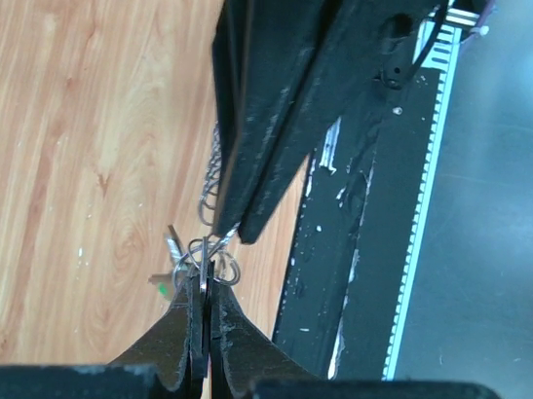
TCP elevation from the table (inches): 11
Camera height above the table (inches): 17
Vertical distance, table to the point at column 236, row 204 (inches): 12
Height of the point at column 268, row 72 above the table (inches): 13
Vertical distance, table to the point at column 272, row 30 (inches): 13
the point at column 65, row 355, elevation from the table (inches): 0
